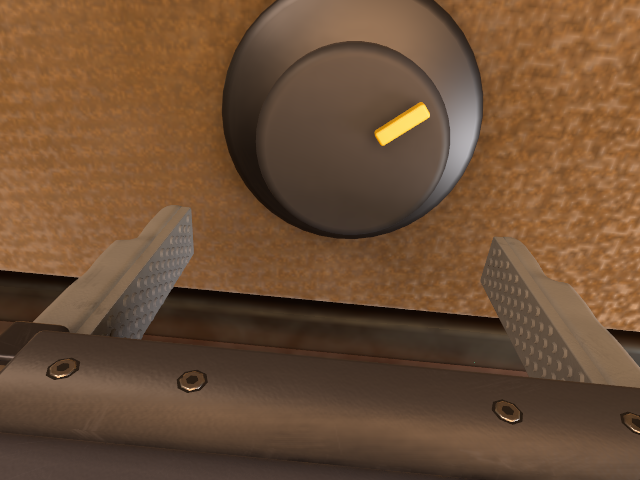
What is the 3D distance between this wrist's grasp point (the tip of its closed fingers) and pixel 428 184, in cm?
3.9

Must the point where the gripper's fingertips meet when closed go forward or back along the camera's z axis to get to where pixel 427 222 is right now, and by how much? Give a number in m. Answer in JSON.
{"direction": "forward", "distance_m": 0.049}

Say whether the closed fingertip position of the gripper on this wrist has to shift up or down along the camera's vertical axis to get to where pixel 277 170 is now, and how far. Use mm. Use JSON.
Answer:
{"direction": "up", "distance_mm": 26}

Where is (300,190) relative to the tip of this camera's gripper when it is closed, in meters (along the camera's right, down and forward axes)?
(-0.014, -0.020, -0.006)

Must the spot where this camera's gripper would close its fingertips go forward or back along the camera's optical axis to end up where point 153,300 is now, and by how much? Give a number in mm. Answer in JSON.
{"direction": "back", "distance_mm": 33}

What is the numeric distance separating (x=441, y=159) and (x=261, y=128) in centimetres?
6.3

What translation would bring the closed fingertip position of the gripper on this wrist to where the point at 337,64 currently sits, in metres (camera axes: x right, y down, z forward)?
(-0.002, -0.057, -0.027)

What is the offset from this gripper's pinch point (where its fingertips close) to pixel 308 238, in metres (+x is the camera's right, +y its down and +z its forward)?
(-0.013, -0.003, 0.056)

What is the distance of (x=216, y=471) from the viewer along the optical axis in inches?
2.19

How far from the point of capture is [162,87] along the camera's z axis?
0.188m

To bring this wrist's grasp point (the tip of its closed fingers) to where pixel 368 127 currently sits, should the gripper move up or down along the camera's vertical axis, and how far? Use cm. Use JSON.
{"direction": "up", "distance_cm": 3.9}

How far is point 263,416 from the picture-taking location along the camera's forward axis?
65 millimetres

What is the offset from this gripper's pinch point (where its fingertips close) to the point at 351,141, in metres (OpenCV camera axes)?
(0.003, -0.035, -0.016)

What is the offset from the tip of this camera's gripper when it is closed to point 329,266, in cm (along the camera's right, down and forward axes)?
(-0.2, 1.2, 6.3)

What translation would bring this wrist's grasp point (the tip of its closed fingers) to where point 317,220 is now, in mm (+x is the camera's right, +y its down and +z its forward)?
(-8, -9, -1)

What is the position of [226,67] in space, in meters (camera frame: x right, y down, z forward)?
(-0.039, -0.073, 0.183)

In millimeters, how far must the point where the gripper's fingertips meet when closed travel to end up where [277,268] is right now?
73

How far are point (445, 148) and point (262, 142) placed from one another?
2.47 inches

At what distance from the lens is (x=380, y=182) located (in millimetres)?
155

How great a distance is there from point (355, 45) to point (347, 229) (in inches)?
2.50
